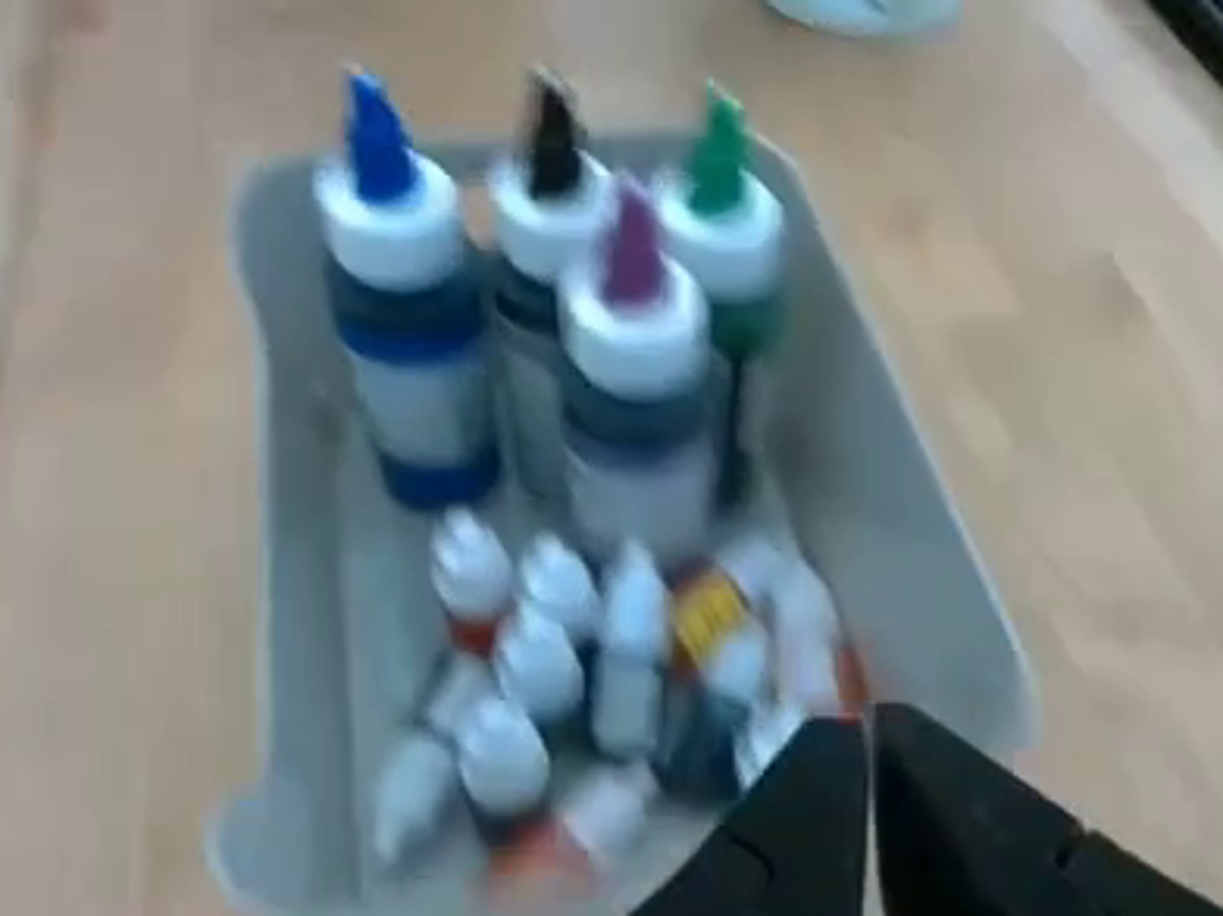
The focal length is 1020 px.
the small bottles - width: 2.0 cm
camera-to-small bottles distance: 22.6 cm
